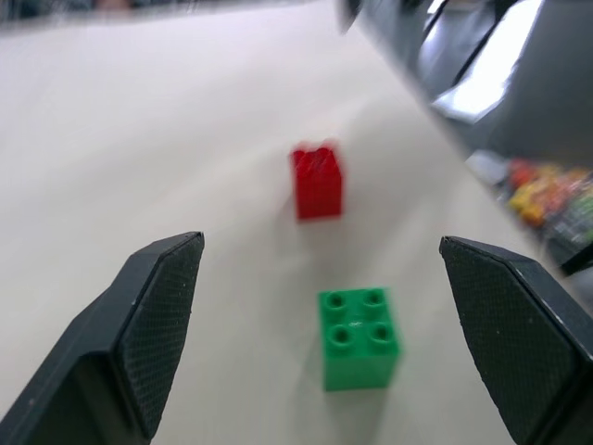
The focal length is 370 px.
What gripper opening do I need for the red cube @ [318, 180] in centimeters? Leave out the unit. -> 3.1
From this photo, how wide is the green cube @ [359, 333] in centimeters? Leave out the unit. -> 3.0
Work out how long the red cube @ [318, 180] is. I need it in centimeters. Leave out the unit. -> 4.8
Measure the straight-line distance from the red cube @ [318, 180] to the green cube @ [359, 333]. I need it in centimeters. Leave out the unit. -> 10.7
How big is the green cube @ [359, 333] along its longest side in centimeters? Leave out the unit. -> 4.5
From where this photo was taken, how far away is the green cube @ [359, 333] in centimeters? Leave out the unit. -> 15.1
